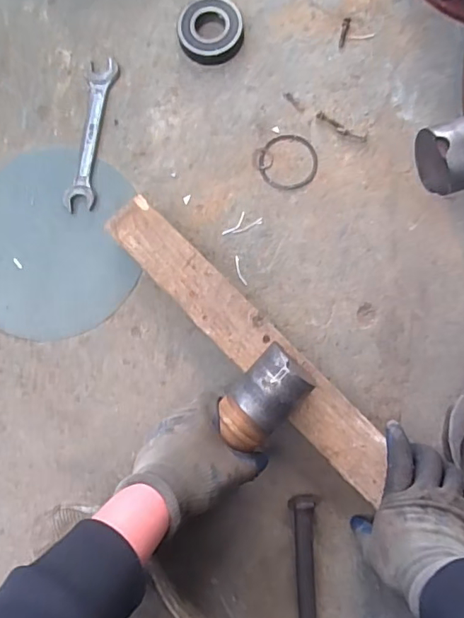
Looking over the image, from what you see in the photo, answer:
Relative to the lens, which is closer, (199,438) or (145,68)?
(199,438)

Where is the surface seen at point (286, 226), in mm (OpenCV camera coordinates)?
(70, -105, 634)

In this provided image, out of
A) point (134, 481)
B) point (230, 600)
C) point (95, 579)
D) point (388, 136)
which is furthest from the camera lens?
point (388, 136)

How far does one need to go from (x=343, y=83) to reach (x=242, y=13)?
16.8 centimetres

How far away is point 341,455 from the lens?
548mm

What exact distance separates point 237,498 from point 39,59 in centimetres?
64.1

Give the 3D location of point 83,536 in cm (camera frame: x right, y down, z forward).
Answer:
(-11.5, 17.6, 39.2)

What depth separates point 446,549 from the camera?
455 millimetres

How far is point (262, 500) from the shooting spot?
59.6 cm

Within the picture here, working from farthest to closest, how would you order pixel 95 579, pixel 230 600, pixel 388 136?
pixel 388 136
pixel 230 600
pixel 95 579

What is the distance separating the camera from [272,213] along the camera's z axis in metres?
0.638

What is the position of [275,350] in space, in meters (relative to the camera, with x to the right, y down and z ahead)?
(0.045, 0.042, 0.510)

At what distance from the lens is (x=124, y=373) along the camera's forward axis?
2.040 ft

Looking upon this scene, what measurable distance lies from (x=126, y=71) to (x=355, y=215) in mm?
367

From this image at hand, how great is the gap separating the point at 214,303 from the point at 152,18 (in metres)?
0.422

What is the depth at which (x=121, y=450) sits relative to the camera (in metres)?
0.611

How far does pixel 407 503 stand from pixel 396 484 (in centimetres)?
2.0

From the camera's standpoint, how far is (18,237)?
655mm

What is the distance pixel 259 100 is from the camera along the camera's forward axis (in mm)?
661

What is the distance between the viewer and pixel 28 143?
2.214 feet

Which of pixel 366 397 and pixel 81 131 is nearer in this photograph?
pixel 366 397

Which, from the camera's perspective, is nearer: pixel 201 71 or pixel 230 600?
pixel 230 600

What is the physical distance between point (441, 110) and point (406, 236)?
0.171 metres
